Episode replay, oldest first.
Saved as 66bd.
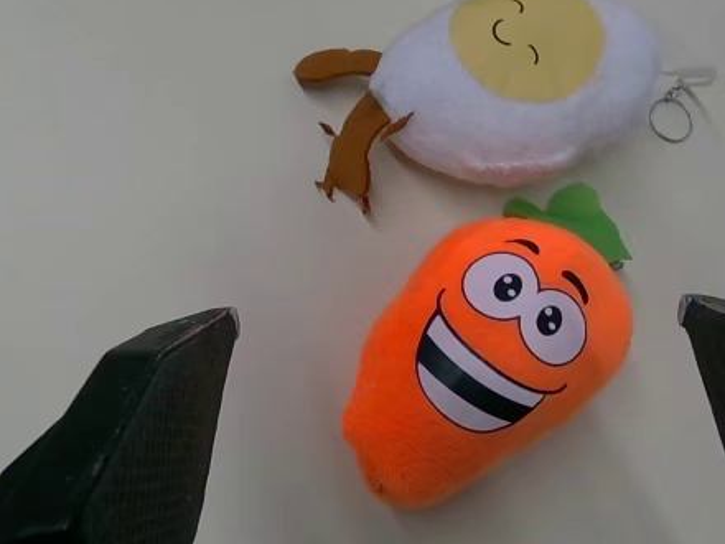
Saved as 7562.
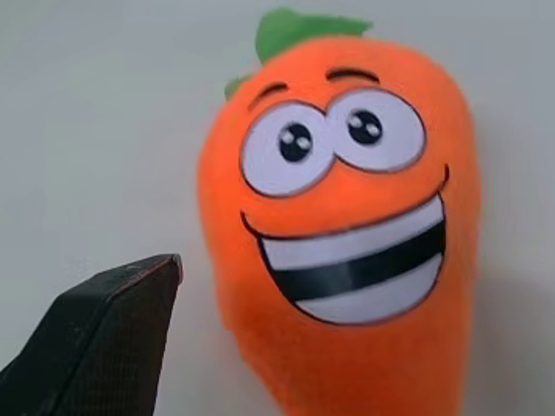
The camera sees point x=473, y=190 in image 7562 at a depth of 13.1 centimeters.
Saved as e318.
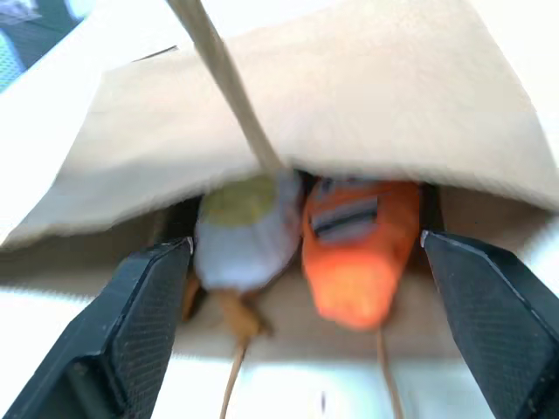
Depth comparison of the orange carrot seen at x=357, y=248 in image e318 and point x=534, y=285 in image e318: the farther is the orange carrot seen at x=357, y=248 in image e318.
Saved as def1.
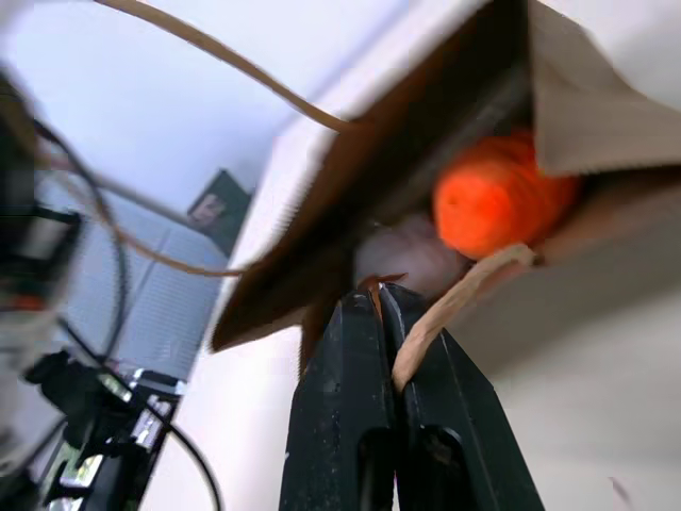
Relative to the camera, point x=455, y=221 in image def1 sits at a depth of 19.4 centimeters.
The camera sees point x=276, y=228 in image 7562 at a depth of 12.2 centimeters.
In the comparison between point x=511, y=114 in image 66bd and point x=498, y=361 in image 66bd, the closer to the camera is point x=498, y=361 in image 66bd.
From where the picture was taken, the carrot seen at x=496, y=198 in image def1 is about 17.9 centimeters away.
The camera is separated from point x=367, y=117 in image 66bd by 20.9 centimeters.
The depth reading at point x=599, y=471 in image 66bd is 19.4 centimeters.
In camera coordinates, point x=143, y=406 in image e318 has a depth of 6.8 centimeters.
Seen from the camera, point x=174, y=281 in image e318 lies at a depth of 8.7 centimeters.
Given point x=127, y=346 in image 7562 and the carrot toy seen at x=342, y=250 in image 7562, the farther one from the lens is the carrot toy seen at x=342, y=250 in image 7562.
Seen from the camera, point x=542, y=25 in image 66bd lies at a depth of 19.4 centimeters.
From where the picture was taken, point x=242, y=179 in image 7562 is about 12.7 centimeters away.
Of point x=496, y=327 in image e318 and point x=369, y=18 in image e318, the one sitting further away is point x=369, y=18 in image e318.
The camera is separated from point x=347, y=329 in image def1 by 7.3 centimeters.
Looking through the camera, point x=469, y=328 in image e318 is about 8.0 centimeters away.
